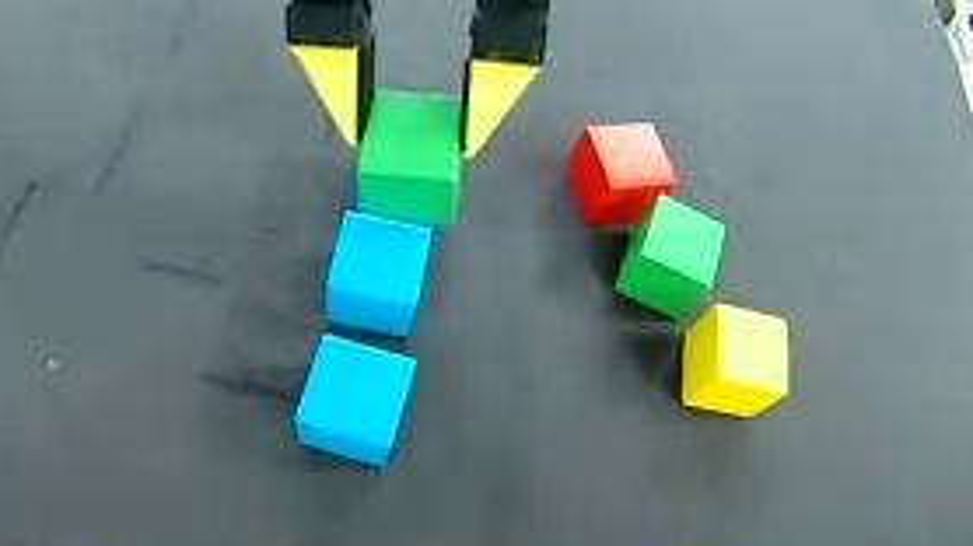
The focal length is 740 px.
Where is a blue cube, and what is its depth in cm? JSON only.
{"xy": [355, 386], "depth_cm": 22.5}
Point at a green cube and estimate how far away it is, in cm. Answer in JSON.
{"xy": [666, 274], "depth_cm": 25.6}
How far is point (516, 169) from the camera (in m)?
0.299
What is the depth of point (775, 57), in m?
0.350
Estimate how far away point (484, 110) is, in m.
0.209
